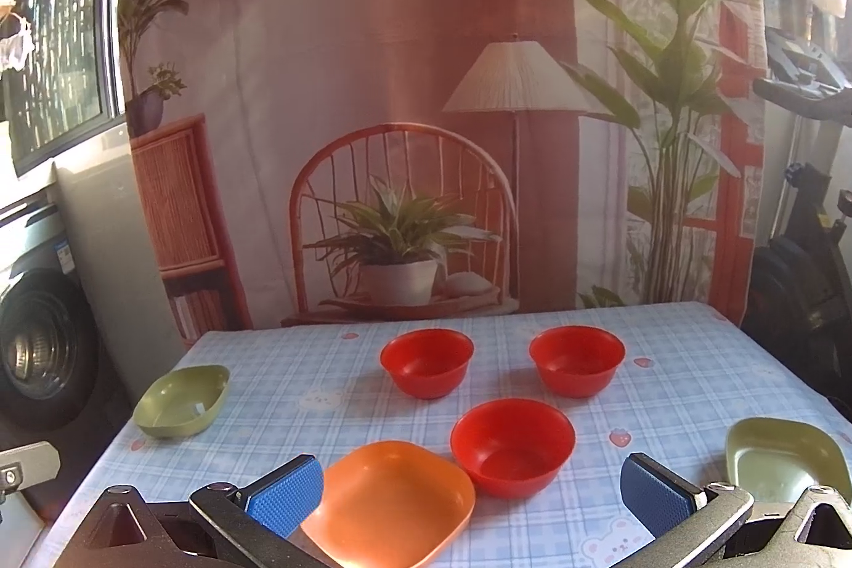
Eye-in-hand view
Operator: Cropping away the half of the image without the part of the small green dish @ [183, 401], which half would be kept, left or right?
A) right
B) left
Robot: B) left
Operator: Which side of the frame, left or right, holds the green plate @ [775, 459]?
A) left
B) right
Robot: B) right
